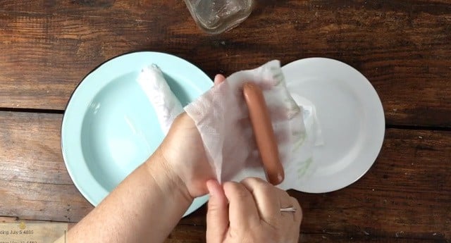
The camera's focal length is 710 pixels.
Please tell me how long the white plate near (338, 120) is.
Answer:
0.182 m
Pick the nearer of the hot dog sausage and the white plate near (338, 120).
Answer:
the hot dog sausage
How much does the hot dog sausage measure along its longest side?
Answer:
0.128 m
What's the actual width across the hot dog sausage?
Answer:
0.023 m
I'm about to grab the light blue plate near (120, 120). How wide is it?
Answer:
0.243 m
